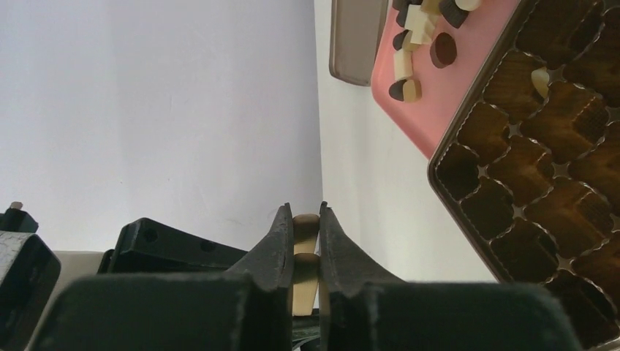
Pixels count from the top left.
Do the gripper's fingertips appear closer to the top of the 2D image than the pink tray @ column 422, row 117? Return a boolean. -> False.
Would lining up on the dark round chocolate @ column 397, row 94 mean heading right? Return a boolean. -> True
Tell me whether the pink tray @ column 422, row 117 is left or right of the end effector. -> Right.
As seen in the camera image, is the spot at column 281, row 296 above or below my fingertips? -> Below.
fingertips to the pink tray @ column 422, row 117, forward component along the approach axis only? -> 223 millimeters.
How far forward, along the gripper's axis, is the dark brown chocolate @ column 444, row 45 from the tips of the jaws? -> 235 millimeters.
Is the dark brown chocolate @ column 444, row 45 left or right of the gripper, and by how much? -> 142 millimeters to the right.
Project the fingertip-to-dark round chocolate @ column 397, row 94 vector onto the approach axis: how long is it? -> 266 millimeters.
